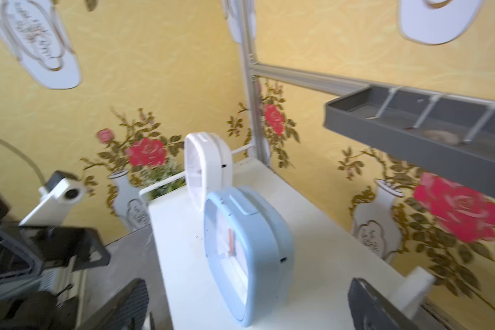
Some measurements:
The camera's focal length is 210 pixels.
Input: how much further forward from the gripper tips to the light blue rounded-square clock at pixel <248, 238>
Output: 1.4 in
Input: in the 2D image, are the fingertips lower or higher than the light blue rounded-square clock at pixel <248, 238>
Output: lower
